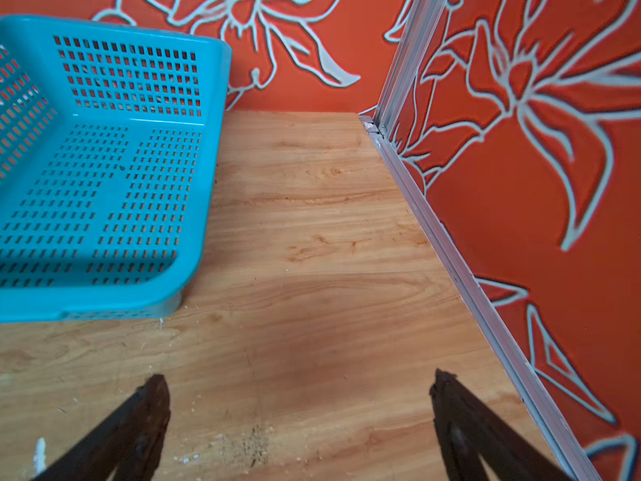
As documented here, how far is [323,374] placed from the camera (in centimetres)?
23.7

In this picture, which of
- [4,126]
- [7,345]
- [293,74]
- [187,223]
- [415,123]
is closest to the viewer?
[187,223]

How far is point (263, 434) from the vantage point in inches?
8.05

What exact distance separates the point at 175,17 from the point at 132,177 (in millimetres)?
223

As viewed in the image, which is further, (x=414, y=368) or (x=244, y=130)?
(x=244, y=130)

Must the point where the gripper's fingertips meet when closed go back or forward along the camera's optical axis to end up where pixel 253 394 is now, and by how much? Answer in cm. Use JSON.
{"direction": "forward", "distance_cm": 12.2}

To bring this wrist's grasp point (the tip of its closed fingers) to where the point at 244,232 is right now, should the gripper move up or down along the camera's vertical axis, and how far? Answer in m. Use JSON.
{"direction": "up", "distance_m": 0.057}

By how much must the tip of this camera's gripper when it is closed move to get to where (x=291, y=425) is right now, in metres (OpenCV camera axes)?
(-0.015, 0.086, 0.117)

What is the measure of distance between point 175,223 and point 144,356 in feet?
0.43

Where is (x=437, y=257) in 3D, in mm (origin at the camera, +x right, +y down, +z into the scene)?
(140, 19, 339)

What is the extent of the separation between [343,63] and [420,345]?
1.404 ft

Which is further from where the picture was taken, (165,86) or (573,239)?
(165,86)

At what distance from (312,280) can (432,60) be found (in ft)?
1.29

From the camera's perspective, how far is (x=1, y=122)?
10.24 inches

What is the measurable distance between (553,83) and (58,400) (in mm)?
511

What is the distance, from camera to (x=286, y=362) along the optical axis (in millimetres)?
236

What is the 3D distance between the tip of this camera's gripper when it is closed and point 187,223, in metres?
0.12

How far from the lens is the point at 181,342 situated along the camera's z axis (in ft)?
0.74

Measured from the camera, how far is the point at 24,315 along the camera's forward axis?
12.3 cm

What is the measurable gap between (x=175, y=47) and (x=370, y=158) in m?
0.31

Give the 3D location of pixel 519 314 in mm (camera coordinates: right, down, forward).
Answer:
(237, 82, 345)

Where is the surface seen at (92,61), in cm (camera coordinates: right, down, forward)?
(-29.5, -21.7, 32.0)

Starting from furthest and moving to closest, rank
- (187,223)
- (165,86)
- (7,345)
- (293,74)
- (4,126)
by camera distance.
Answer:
1. (293,74)
2. (165,86)
3. (4,126)
4. (7,345)
5. (187,223)

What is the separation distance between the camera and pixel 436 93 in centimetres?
43.6

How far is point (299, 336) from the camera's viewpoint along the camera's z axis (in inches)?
9.88

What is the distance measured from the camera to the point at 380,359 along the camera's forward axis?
0.840 ft
